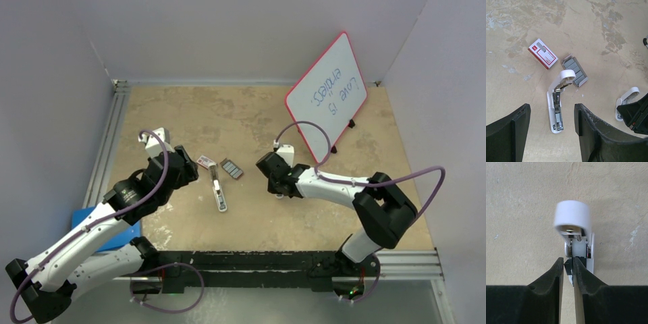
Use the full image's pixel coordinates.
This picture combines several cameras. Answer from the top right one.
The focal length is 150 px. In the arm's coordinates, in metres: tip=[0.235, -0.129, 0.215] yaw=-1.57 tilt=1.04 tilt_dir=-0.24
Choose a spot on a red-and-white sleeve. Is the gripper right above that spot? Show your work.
Red-and-white sleeve: pixel (542, 53)
Where the gripper would land: (524, 106)
Offset right in the image: about 0.035 m
Offset up in the image: about 0.126 m
Image right, in the arm's axes = (cos(yaw), sin(yaw)) = (cos(-1.57), sin(-1.57)) = (0.001, -1.000)
Image up, in the arm's axes = (-sin(yaw), cos(yaw)) = (1.000, 0.001)
Move = offset right * image right + offset up * image up = 0.035 * (0.001, -1.000) + 0.126 * (1.000, 0.001) = (0.126, -0.035) m
Target = tip + move = (0.235, -0.129) + (0.126, -0.035) = (0.361, -0.164) m
Length of the move = sqrt(0.126^2 + (-0.035)^2) = 0.131 m
Lined up (within 0.02 m)? 0.131 >= 0.02, so no
